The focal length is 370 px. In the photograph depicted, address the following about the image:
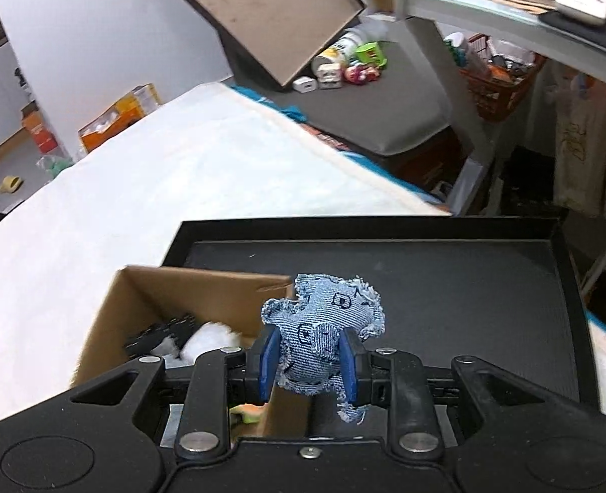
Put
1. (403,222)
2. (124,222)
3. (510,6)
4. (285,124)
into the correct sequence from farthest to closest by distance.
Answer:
(285,124) > (124,222) > (403,222) > (510,6)

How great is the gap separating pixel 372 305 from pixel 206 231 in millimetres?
292

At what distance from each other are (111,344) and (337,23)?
759 mm

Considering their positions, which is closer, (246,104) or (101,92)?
(246,104)

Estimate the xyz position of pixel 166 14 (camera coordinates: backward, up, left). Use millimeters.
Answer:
(-1234, 937, 559)

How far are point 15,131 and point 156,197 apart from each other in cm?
235.7

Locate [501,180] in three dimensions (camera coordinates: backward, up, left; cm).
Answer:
(-62.7, 12.4, -37.2)

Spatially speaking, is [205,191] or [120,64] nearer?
[205,191]

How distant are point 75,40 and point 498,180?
1.466m

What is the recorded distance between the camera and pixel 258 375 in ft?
0.309

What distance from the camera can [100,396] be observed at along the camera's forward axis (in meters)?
0.074

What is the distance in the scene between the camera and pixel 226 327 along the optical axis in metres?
0.292

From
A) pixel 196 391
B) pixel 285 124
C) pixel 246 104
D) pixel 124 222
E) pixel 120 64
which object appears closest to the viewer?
pixel 196 391

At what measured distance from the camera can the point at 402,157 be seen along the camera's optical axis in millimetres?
496

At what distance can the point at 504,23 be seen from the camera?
220 mm

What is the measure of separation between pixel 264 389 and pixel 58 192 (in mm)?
645

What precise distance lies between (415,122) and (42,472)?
579 mm

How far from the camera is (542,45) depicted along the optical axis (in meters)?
0.208

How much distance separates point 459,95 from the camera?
0.439 metres

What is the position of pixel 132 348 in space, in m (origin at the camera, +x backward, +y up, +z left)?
(-0.264, -0.080, 0.133)

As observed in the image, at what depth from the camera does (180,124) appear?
599mm

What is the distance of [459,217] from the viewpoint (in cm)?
32.0

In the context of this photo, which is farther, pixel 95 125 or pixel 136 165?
pixel 95 125
